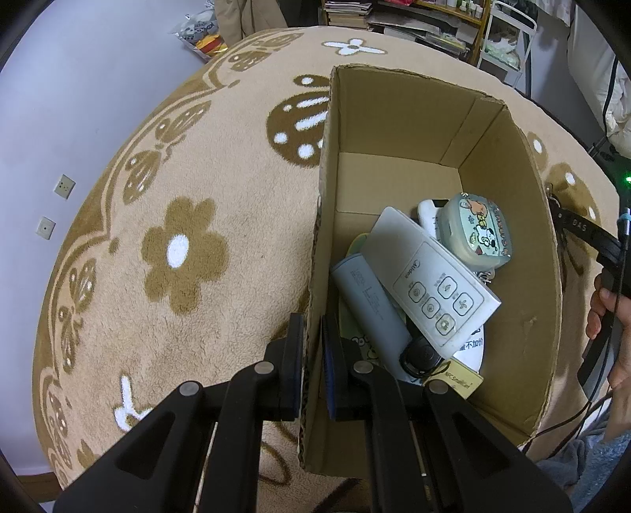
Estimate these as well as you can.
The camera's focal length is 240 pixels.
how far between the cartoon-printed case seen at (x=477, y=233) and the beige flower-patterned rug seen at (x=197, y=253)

23.8 centimeters

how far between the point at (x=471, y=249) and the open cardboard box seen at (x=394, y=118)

12.4 centimeters

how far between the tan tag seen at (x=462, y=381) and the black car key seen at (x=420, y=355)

4.3 centimeters

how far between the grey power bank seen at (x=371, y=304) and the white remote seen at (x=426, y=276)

4.3 centimeters

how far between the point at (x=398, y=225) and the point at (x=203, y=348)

19.5 centimeters

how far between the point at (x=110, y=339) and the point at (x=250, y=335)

19.3 centimeters

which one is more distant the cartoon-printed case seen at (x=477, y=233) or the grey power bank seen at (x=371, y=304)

the grey power bank

